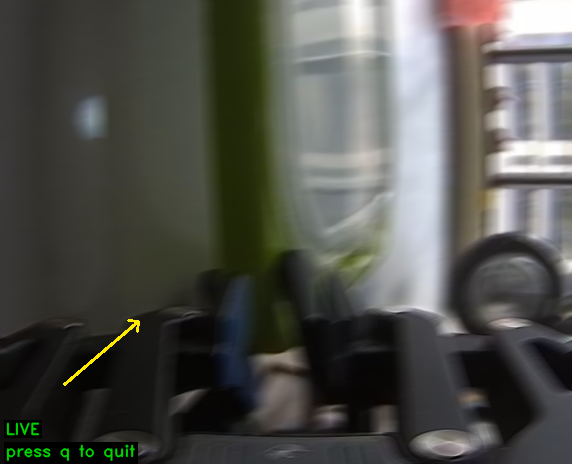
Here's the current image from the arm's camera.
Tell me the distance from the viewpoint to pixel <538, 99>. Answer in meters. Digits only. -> 2.56
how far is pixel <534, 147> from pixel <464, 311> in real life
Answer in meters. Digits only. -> 1.08
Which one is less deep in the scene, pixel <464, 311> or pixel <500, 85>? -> pixel <464, 311>
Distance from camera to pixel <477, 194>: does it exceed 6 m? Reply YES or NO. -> NO
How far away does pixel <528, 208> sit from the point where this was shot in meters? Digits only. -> 2.68
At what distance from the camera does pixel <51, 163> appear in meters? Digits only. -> 0.14
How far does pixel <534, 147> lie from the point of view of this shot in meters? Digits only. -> 2.61
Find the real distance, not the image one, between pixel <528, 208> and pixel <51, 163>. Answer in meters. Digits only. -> 2.87
